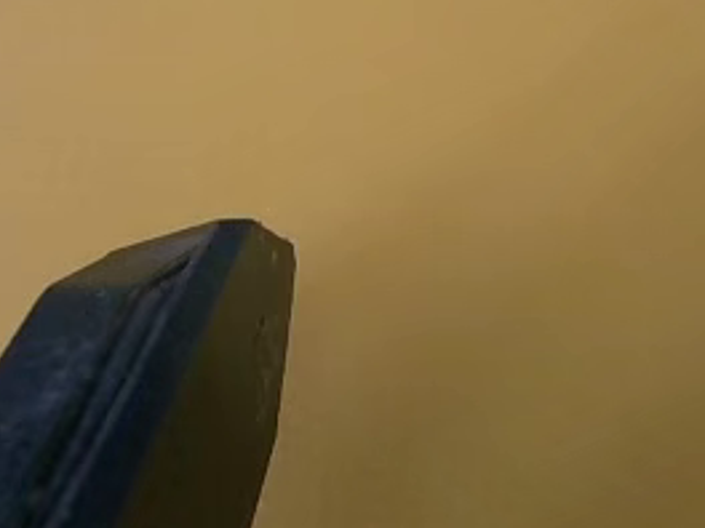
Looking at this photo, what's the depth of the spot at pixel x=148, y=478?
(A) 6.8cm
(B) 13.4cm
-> A
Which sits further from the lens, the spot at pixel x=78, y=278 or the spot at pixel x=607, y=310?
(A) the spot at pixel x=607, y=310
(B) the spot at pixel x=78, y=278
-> A
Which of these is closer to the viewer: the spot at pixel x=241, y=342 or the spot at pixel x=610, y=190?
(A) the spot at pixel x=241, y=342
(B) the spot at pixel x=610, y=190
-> A
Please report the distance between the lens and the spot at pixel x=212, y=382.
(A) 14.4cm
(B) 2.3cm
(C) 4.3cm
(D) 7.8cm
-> D
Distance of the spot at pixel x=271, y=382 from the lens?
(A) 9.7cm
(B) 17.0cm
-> A
